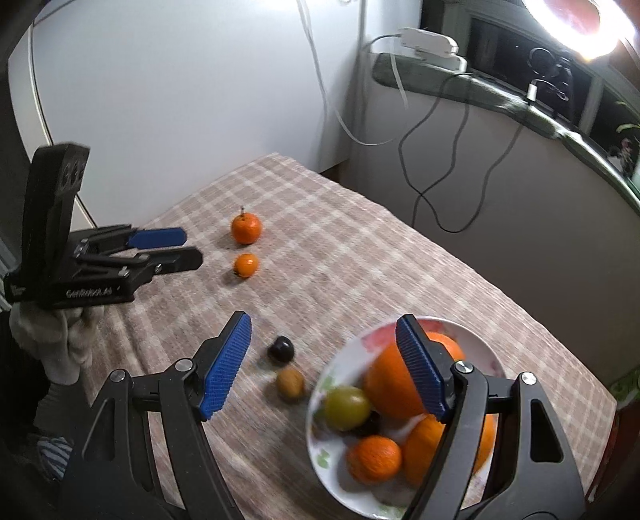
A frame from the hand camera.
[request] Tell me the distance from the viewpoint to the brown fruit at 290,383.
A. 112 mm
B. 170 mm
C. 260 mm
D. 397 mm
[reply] B
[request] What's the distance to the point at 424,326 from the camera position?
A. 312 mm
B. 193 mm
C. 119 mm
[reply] B
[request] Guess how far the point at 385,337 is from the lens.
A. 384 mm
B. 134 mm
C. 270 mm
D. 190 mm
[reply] D
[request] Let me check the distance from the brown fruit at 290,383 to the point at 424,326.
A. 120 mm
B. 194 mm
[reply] A
